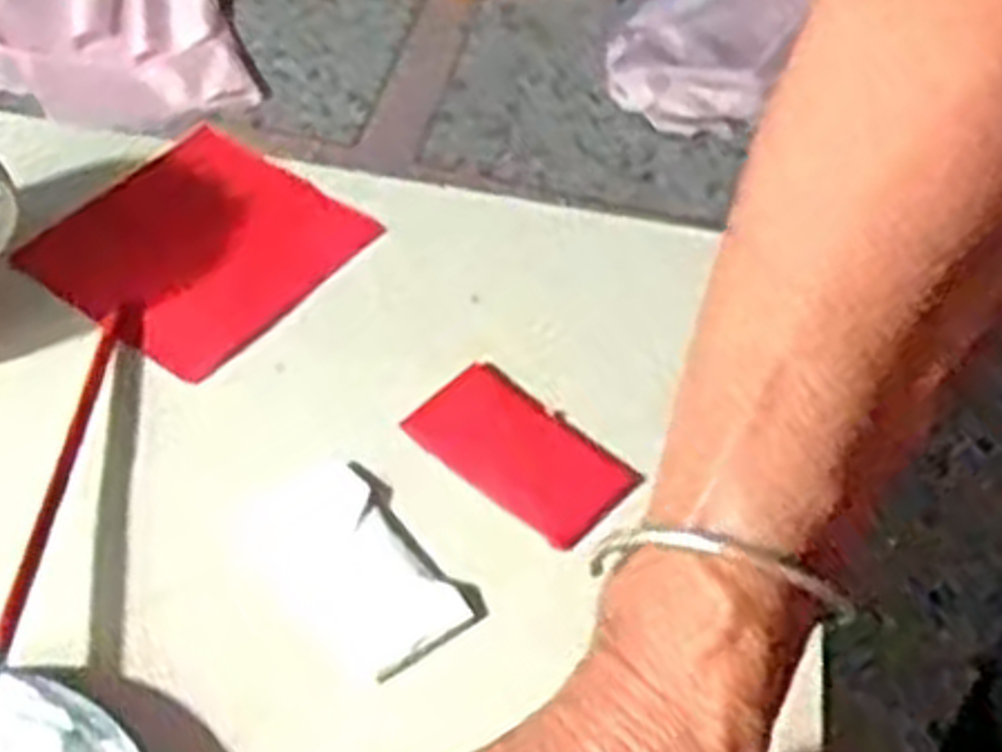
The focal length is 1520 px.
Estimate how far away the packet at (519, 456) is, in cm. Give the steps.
Endpoints: (438, 390), (608, 517)
Physical span ≈ 7.3 cm
Span in pixels = √((608 - 438)² + (517 - 390)²) = 212 px
Depth = focal length · physical span / span in pixels = 1520 · 7.3 / 212 = 52.3 cm
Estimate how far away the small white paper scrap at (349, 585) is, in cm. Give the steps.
Endpoints: (288, 482), (424, 656)
Physical span ≈ 7.1 cm
Span in pixels = √((424 - 288)² + (656 - 482)²) = 221 px
Depth = focal length · physical span / span in pixels = 1520 · 7.1 / 221 = 48.8 cm
